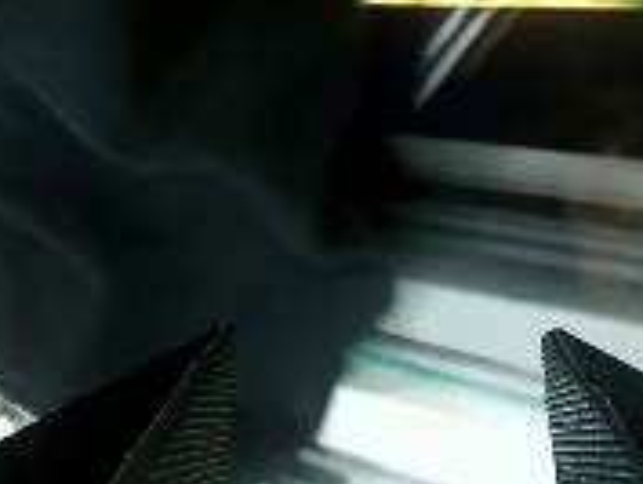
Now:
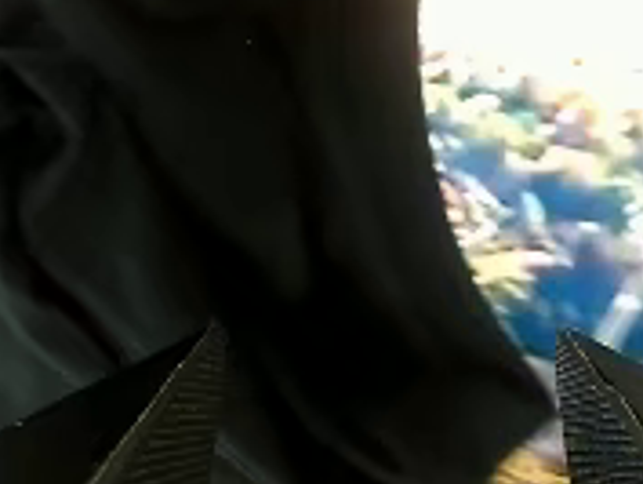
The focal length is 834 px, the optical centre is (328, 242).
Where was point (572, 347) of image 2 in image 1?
on the gripper
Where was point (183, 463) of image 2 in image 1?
on the gripper
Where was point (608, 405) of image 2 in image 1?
on the gripper
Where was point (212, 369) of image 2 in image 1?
on the gripper
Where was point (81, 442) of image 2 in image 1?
on the gripper
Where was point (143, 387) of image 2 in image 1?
on the gripper
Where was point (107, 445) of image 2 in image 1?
on the gripper
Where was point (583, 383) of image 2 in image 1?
on the gripper
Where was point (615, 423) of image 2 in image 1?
on the gripper
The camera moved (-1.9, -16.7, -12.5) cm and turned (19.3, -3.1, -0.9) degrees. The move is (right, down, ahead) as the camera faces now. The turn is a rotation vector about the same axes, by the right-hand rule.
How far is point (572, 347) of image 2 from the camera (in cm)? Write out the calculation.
Same point in image 1: it moves with the camera, so can't triangulate
Depth ~ 15.6 cm
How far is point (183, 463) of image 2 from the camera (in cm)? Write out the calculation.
Same point in image 1: it moves with the camera, so can't triangulate
Depth ~ 14.4 cm
